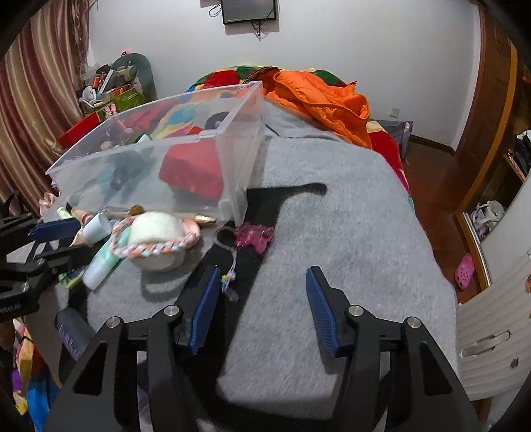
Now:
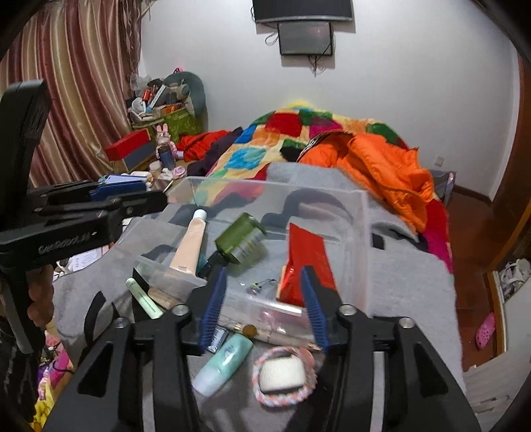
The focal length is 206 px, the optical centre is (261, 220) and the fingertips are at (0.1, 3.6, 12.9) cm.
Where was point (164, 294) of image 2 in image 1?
[82, 212]
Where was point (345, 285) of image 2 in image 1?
[246, 163]
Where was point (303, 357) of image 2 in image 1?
[184, 224]
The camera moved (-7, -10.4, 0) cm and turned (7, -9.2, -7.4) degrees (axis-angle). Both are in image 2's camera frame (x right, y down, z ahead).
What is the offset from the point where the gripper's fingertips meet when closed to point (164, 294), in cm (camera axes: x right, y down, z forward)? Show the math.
Match in image 1: (82, 212)
Lens distortion: too large to triangulate
Depth by eye ≈ 20.5 cm
Right of the camera ≈ -11.0 cm
Down from the camera ≈ 8.5 cm
From the fingertips = (right, down, depth) − fingertips = (-11.0, 8.5, 20.5) − (0.1, 3.6, 12.9) = (-11.1, 4.9, 7.6) cm
If I closed now, would that point be between the fingertips? no
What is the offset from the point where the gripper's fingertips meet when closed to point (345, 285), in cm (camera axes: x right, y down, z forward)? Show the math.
Match in image 1: (246, 163)
Lens distortion: too large to triangulate
Depth by eye ≈ 20.6 cm
Right of the camera ≈ 9.4 cm
Down from the camera ≈ 7.2 cm
From the fingertips = (right, down, depth) − fingertips = (9.4, 7.2, 20.6) − (0.1, 3.6, 12.9) = (9.3, 3.6, 7.7) cm
If I closed now, would that point be between the fingertips? no
